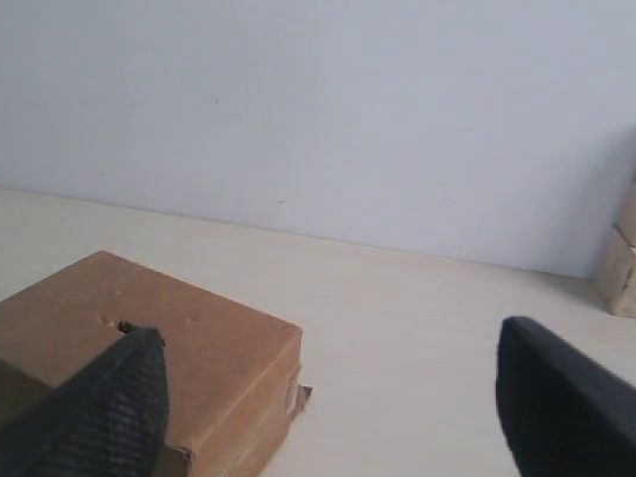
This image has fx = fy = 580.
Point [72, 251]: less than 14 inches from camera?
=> no
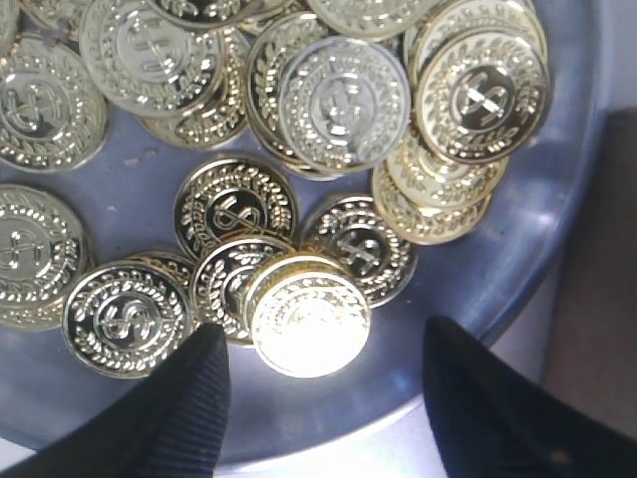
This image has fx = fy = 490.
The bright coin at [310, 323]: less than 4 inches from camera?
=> no
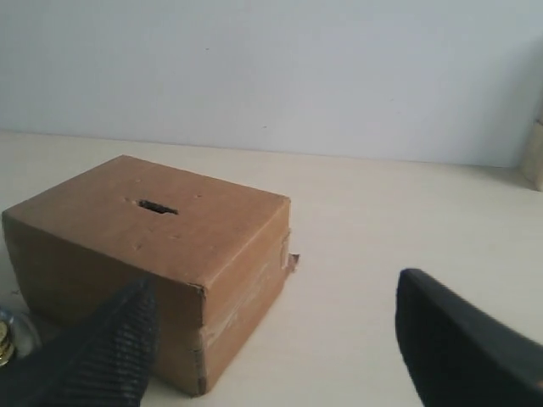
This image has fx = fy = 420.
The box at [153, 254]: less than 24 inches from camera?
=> yes
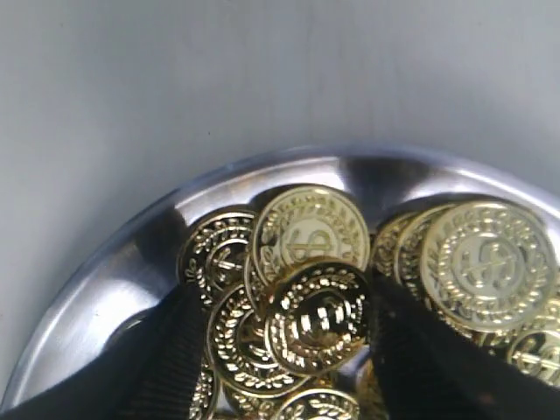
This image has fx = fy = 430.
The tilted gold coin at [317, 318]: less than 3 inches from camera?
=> no
